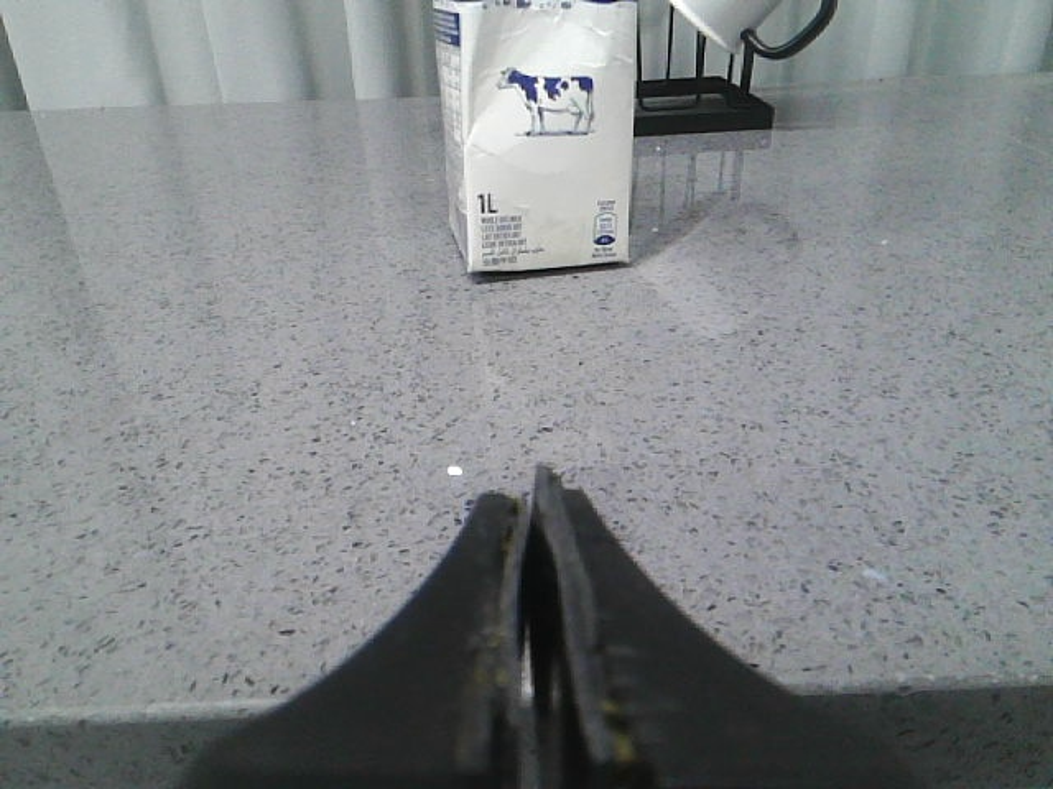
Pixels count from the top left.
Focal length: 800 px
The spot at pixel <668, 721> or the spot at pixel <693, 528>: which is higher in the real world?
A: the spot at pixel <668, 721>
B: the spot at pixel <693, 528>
A: the spot at pixel <668, 721>

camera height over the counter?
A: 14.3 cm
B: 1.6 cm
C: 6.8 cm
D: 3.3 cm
A: 14.3 cm

